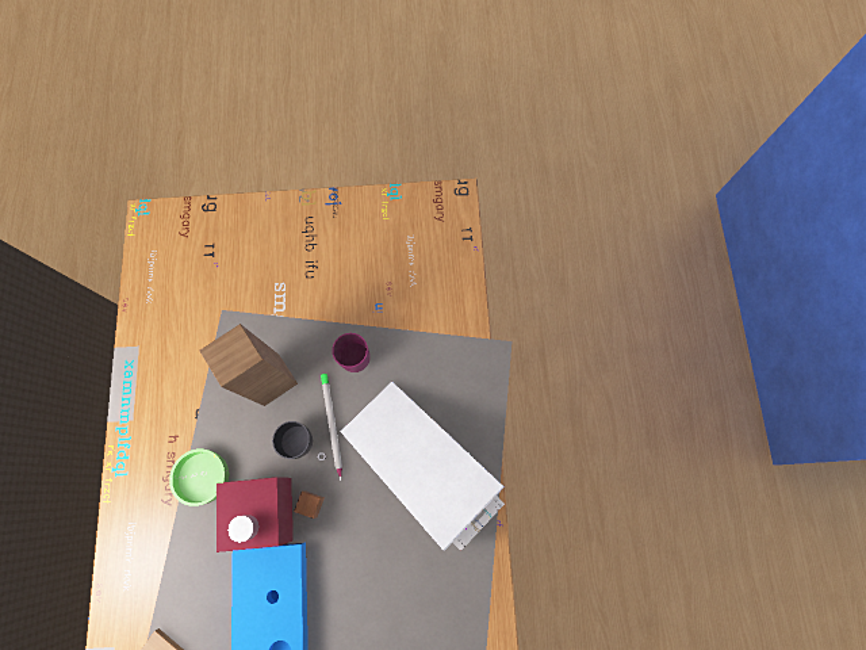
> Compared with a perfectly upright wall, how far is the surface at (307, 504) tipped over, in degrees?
89
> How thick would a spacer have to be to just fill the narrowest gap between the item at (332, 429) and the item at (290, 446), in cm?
2.3
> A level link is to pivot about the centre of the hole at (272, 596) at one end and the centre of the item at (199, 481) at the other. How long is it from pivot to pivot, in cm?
17.4
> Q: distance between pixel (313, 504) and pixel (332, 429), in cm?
9.5
